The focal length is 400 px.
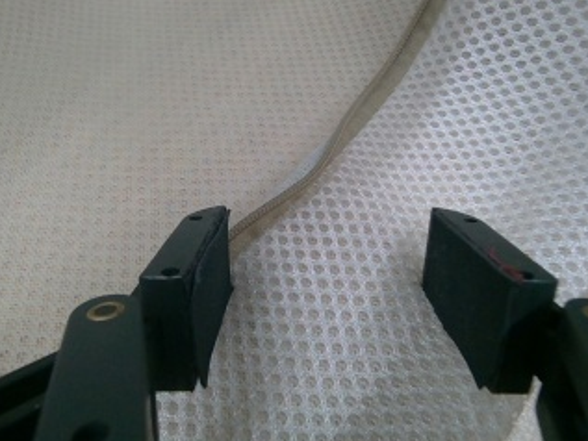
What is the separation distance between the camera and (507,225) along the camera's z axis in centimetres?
10.5

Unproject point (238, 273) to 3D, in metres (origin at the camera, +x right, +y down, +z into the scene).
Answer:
(-0.014, 0.014, 0.104)

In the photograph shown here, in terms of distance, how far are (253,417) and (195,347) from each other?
0.033 metres

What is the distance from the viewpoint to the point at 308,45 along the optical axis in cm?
15.4

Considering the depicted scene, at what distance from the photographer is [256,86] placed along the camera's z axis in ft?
0.478

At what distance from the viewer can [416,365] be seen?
96 millimetres

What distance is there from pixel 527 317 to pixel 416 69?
11.1cm

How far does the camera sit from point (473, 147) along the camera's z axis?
0.133 metres

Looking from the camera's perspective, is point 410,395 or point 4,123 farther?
point 4,123

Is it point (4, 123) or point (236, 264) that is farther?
point (4, 123)

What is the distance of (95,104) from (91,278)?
0.070 m

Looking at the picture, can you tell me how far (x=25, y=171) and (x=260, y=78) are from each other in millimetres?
85

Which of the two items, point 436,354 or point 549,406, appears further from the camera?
point 436,354

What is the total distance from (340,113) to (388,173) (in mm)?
29

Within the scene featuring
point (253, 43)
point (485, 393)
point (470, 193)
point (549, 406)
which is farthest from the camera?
point (253, 43)

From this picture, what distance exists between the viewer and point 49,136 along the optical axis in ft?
0.440

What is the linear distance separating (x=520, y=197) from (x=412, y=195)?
33 millimetres

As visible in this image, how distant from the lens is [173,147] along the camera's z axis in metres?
0.133

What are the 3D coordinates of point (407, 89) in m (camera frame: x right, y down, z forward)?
(0.041, -0.047, 0.146)

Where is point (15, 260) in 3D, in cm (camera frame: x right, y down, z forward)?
(-7.8, 1.1, 11.1)

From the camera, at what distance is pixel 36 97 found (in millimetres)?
142

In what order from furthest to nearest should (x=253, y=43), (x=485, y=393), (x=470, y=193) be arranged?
(x=253, y=43), (x=470, y=193), (x=485, y=393)

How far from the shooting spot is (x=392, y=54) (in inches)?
5.99
